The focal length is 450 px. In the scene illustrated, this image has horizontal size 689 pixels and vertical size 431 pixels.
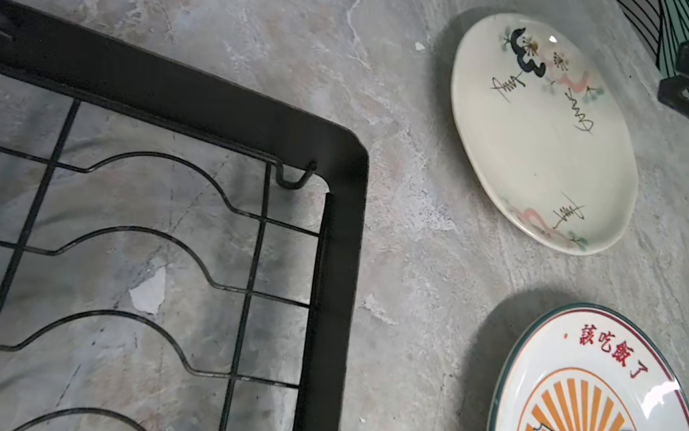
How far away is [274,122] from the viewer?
0.214 meters

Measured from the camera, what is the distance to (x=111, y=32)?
254 mm

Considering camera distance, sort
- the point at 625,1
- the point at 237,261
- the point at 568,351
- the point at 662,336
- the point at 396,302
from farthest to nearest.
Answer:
the point at 625,1
the point at 662,336
the point at 568,351
the point at 396,302
the point at 237,261

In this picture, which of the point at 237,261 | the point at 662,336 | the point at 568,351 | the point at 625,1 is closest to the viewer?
the point at 237,261

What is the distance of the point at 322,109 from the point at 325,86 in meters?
0.017

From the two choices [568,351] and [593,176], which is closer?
[568,351]

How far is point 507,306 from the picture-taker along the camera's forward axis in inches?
12.18

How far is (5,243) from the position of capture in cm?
20.6

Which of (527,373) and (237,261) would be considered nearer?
(237,261)

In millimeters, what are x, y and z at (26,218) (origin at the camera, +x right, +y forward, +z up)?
(-124, 193, 0)

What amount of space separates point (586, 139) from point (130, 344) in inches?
14.70

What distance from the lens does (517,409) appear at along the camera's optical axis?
279 mm

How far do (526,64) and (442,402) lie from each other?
0.890 ft

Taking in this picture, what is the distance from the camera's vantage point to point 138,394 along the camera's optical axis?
21.1 cm

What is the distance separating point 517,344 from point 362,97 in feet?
0.597

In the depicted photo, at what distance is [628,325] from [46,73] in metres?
0.381

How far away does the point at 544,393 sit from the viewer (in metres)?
0.293

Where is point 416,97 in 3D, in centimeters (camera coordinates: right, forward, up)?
(5.5, 32.7, 8.2)

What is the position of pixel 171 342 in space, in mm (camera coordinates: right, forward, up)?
(-77, 220, -54)

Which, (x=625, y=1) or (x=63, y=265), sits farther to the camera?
(x=625, y=1)

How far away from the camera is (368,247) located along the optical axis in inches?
11.00

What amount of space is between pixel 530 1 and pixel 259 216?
35.2 cm

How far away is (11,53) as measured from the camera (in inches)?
7.73
